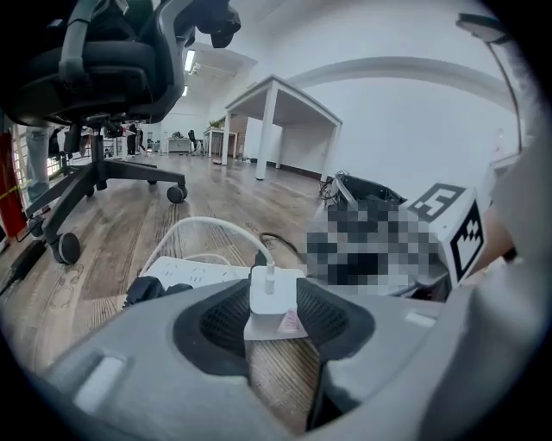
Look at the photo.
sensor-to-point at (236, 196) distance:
544 millimeters.
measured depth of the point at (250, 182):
848 millimeters.
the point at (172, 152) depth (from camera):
4193 millimeters.
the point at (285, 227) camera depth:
368 millimeters.
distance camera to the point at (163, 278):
130 millimeters.
